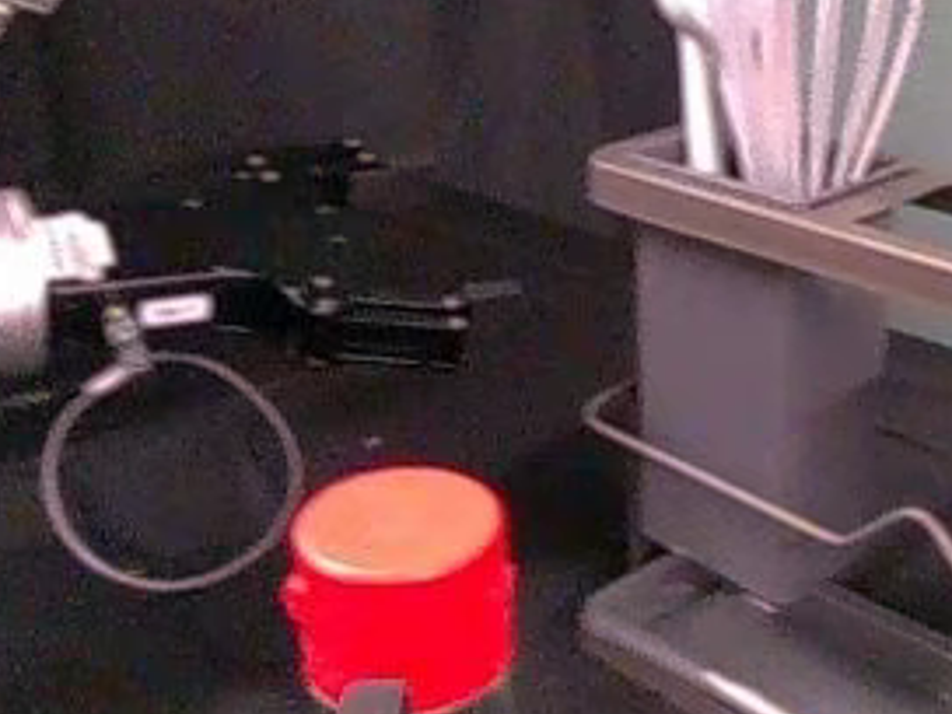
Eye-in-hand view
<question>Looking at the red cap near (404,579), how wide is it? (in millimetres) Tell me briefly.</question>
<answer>Somewhere near 30 mm.</answer>
